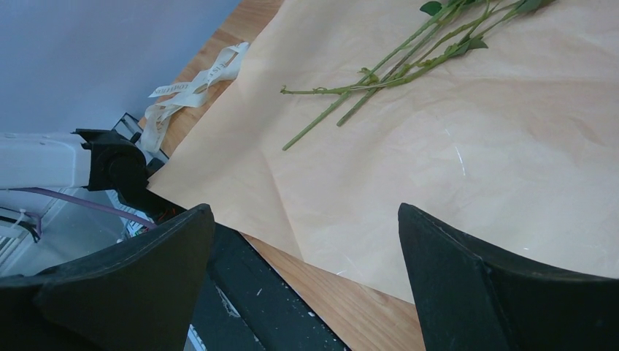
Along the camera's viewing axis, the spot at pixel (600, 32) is 32 centimeters out.
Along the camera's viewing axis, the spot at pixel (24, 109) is 56 centimeters out.
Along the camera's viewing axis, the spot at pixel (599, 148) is 28 centimeters out.
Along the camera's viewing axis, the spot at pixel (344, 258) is 34 centimeters out.
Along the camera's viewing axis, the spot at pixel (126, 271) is 8 centimeters out.
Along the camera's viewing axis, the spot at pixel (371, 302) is 31 centimeters out.
